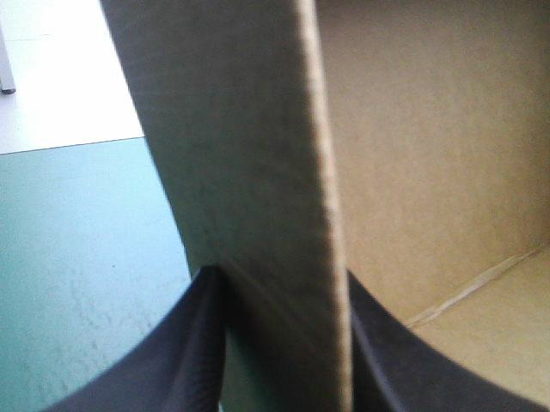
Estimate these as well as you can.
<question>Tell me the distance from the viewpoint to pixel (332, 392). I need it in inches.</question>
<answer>3.3</answer>
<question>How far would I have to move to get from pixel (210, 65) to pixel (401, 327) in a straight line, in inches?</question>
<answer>2.5</answer>
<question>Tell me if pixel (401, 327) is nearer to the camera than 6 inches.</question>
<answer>Yep.</answer>
